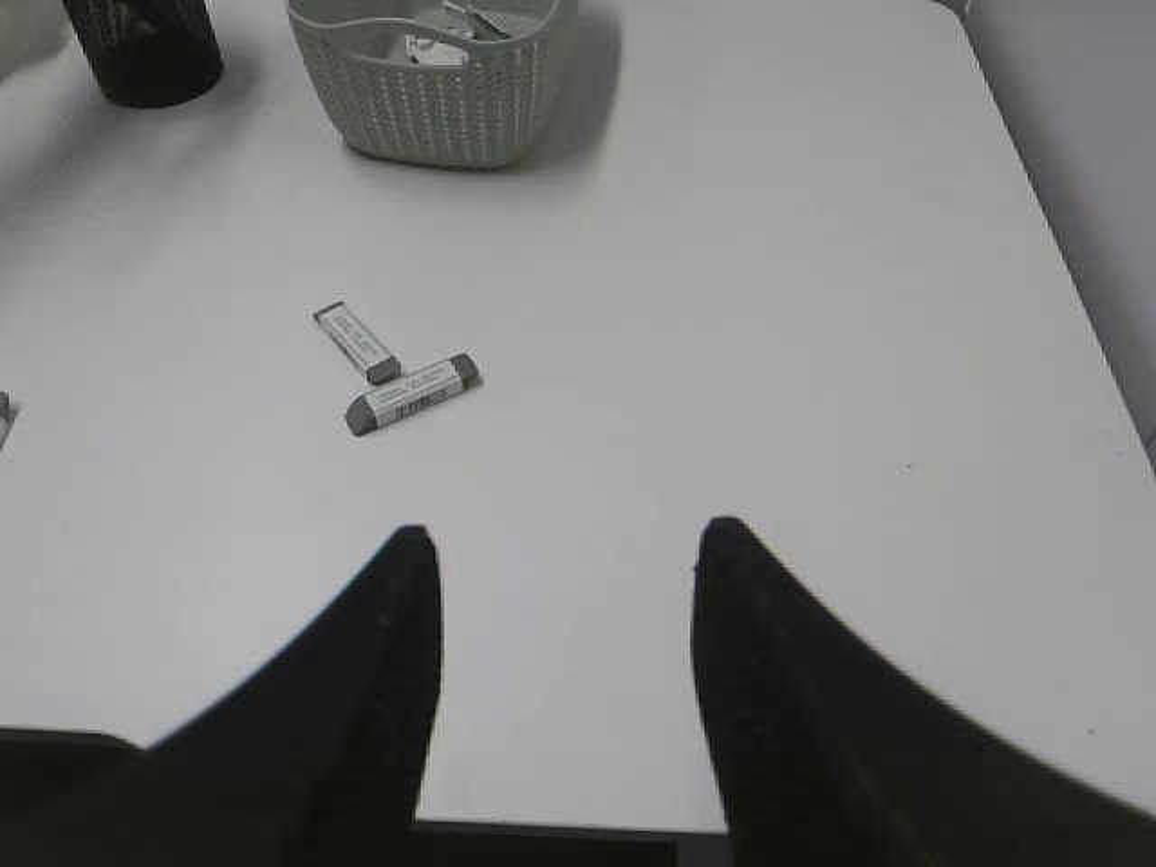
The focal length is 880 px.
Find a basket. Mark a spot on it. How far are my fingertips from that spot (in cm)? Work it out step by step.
Where the fingertips would meet: at (573, 586), depth ≈ 12.1 cm
Basket: at (475, 112), depth ≈ 48.7 cm
Forward = object depth − fingertip depth = 48.7 − 12.1 = 36.6 cm
Right of the fingertips ≈ -5.7 cm
Down from the fingertips ≈ -18.3 cm
Total distance = √(forward² + right² + down²) = √(36.6² + (-5.7)² + (-18.3)²) = 41.3 cm
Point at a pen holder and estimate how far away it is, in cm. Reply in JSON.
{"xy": [154, 55], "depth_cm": 53.8}
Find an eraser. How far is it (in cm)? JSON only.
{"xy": [367, 353], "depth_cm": 42.7}
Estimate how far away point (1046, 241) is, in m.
0.504
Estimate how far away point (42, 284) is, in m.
0.464
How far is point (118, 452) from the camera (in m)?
0.401
